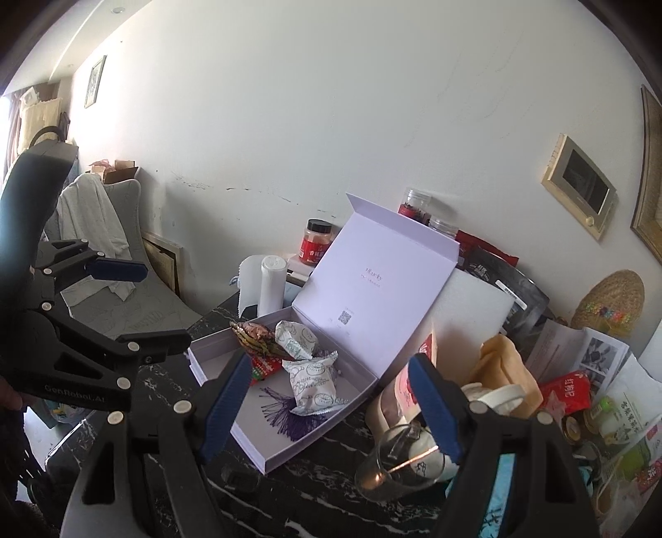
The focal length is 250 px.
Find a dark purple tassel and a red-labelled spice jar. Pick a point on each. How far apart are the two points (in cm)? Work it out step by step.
Dark purple tassel: pixel (290, 424), depth ~ 34.1 cm
Red-labelled spice jar: pixel (318, 236), depth ~ 61.3 cm
Gap in the image plane ~ 33.2 cm
Depth gap = 61.3 - 34.1 = 27.2 cm
Distance = sqrt(gap in the image plane**2 + depth gap**2) = sqrt(33.2**2 + 27.2**2) = 42.9 cm
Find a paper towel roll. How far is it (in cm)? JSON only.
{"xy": [274, 267], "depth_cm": 47.8}
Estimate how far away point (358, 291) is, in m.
0.447
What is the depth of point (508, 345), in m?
0.306
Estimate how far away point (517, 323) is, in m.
0.327
